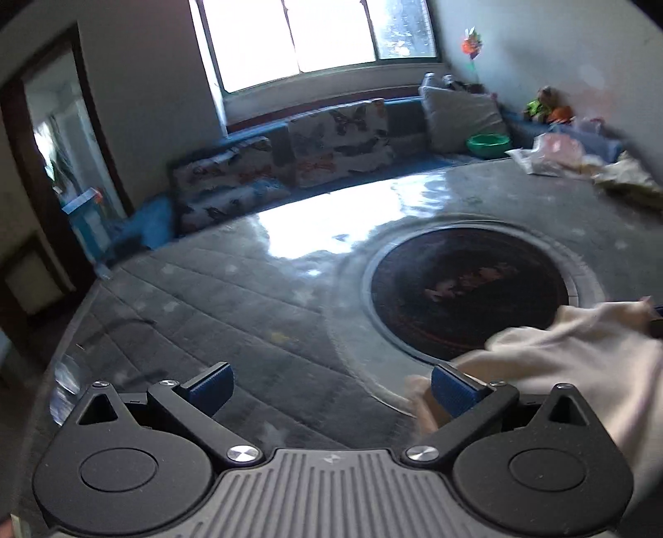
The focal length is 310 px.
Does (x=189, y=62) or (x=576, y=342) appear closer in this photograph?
(x=576, y=342)

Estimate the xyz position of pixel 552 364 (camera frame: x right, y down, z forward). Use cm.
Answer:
(15.5, 5.3, 17.2)

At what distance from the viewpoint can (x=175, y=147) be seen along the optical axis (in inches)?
62.45

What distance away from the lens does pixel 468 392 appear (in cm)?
10.3

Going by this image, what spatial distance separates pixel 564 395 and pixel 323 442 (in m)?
0.16

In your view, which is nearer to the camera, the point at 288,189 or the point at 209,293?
the point at 209,293

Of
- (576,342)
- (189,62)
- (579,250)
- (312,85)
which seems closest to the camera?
(576,342)

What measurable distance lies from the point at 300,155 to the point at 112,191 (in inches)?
114.08

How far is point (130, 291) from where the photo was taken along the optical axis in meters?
0.43

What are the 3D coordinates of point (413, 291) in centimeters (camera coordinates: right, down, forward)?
(8.2, 0.1, 30.7)

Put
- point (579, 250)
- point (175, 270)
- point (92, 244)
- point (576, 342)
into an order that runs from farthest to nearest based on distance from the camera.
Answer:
point (92, 244), point (175, 270), point (579, 250), point (576, 342)

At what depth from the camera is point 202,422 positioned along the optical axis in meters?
0.07

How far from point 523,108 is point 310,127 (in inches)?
59.94

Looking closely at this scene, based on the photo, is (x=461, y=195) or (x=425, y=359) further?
(x=461, y=195)

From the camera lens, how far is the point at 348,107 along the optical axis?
61.00 inches

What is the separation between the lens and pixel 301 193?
1.57 metres

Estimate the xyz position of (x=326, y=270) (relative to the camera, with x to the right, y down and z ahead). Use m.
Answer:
(-0.007, -0.024, 0.362)

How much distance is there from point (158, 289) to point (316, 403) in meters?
0.33

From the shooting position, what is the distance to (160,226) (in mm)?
1279

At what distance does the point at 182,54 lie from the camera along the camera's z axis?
126.8 cm

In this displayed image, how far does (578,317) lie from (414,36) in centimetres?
302.0

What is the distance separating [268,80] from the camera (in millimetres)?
2071

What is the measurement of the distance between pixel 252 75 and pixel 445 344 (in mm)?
2666
